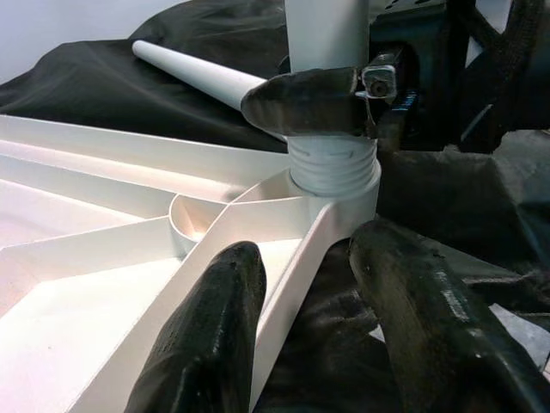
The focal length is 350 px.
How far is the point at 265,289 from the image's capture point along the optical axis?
0.102 metres

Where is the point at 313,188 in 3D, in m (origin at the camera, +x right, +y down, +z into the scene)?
(0.019, -0.011, 0.178)

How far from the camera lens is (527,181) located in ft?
0.650

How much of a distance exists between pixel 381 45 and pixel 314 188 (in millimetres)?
75

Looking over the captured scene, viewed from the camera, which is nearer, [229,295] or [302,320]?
[229,295]

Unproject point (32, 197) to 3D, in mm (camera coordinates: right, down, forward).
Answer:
(-190, -9, 263)

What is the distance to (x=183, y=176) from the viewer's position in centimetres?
25.9

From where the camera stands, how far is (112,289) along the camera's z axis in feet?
0.622

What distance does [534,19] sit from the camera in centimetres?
9.3

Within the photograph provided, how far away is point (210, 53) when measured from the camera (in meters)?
0.405

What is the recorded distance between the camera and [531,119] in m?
0.105

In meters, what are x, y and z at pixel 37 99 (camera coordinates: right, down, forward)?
(-0.282, -0.130, 0.398)

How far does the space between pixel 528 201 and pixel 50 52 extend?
63.6cm

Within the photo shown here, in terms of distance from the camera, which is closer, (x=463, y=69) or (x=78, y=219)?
(x=463, y=69)

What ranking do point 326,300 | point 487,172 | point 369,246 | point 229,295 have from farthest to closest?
point 487,172 > point 326,300 > point 369,246 > point 229,295

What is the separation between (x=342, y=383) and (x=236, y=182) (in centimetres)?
14.5

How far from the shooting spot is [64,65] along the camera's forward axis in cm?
45.1

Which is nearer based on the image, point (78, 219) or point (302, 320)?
point (302, 320)

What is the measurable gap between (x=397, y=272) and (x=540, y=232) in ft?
0.501

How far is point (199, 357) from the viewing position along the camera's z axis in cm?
5.6

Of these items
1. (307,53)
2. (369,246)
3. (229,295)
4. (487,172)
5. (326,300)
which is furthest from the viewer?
(487,172)

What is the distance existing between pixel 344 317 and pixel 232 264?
0.326ft

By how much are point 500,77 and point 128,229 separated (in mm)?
182
